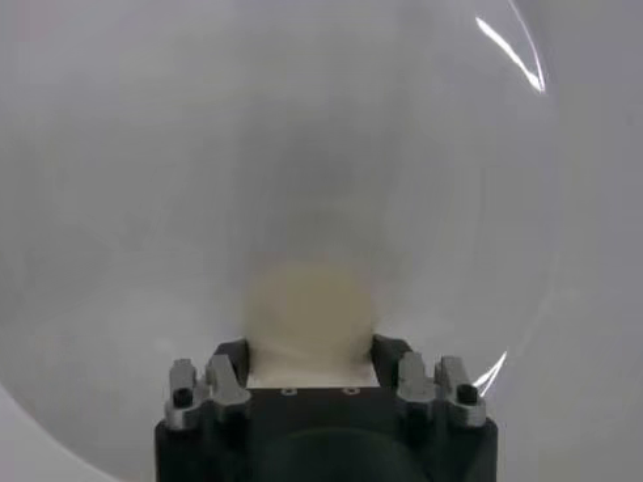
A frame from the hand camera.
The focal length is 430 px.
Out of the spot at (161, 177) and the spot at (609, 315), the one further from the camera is the spot at (609, 315).
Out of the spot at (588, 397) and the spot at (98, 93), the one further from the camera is the spot at (588, 397).
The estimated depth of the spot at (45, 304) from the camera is 19 cm.
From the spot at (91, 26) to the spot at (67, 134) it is 5 cm.
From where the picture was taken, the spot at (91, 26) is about 18 cm away.
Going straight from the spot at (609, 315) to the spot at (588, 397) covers 6 cm.
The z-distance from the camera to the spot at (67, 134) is 19 cm.
